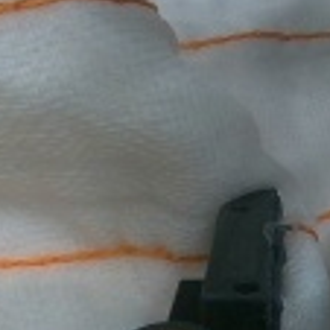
nearer item, the point at (150, 27) vs the point at (261, 59): the point at (150, 27)
the point at (129, 276) depth: 101 millimeters
the point at (71, 252) distance to camera: 103 millimeters
3D dist the point at (150, 27) to the point at (261, 59): 55 millimeters
